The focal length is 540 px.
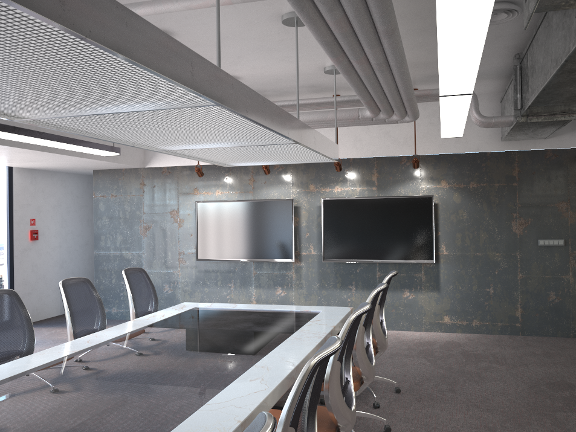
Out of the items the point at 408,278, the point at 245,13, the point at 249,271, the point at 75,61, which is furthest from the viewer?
the point at 249,271

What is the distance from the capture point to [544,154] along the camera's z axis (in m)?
7.21

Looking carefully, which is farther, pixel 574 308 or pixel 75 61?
pixel 574 308

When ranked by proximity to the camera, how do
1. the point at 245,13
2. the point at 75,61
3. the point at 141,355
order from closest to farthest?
1. the point at 75,61
2. the point at 141,355
3. the point at 245,13

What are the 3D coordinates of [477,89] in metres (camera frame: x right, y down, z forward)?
(2.54, -1.70, 7.13)

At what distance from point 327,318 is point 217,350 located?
137 cm

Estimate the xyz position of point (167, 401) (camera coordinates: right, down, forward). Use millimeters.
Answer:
(-621, 954, 2774)

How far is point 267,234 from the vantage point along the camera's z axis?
8192mm

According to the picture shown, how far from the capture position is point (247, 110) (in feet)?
10.7

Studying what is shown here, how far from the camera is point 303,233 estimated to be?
8.16 m

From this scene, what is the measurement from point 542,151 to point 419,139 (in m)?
1.64

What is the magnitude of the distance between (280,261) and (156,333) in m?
3.84

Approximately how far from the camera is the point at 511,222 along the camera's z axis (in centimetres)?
733

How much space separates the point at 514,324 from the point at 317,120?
12.9 feet

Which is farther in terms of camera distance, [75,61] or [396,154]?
[396,154]

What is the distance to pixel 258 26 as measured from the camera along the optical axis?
467cm

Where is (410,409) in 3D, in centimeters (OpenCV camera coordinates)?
(105, 167, 463)

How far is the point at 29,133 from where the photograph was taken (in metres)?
5.03

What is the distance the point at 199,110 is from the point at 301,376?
173 centimetres

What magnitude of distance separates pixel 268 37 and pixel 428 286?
4.37 m

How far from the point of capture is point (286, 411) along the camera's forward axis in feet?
6.71

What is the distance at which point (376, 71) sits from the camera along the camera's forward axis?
4.16m

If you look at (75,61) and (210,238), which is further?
(210,238)
